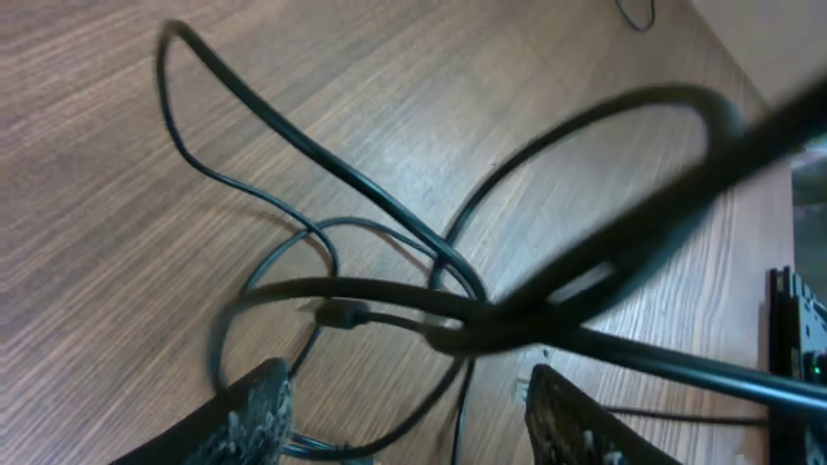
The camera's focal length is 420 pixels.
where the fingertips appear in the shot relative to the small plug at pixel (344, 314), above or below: below
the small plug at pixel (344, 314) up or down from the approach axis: down
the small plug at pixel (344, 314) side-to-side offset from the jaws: 4 cm left
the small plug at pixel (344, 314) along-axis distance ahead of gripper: 11 cm
